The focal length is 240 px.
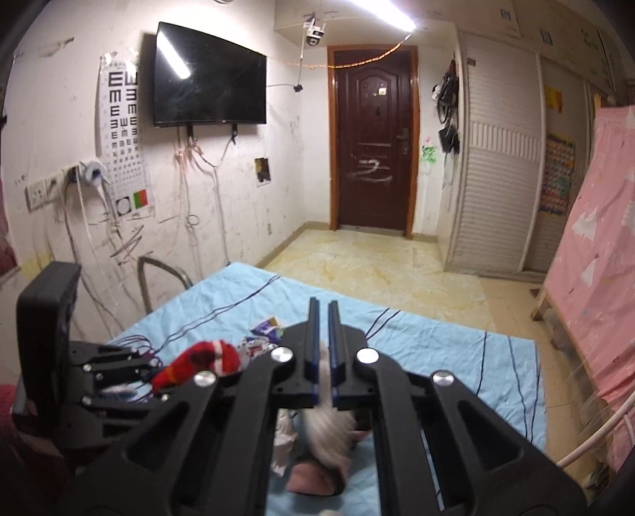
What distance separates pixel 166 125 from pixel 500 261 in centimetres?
245.9

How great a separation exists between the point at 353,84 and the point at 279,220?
5.225 feet

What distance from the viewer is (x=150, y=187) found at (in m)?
0.890

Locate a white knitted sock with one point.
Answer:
(330, 429)

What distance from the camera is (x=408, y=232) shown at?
2.480 metres

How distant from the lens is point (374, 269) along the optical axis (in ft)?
6.454

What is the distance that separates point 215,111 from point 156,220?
0.668 metres

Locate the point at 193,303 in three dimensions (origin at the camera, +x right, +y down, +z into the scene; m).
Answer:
(-0.221, 0.090, 0.372)

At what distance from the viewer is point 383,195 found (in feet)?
8.057

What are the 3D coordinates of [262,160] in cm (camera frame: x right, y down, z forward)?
(-46.4, -70.0, 178.9)

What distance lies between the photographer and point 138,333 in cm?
28.9

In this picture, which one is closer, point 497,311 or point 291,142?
point 497,311

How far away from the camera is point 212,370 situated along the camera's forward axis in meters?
0.159

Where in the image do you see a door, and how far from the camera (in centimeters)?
(373,139), 225.8 centimeters

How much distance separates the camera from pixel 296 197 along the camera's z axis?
98.20 inches

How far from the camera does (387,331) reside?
0.319m

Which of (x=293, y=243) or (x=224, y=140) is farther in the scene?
(x=293, y=243)

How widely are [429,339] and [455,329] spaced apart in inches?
1.92

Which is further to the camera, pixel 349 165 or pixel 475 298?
pixel 349 165
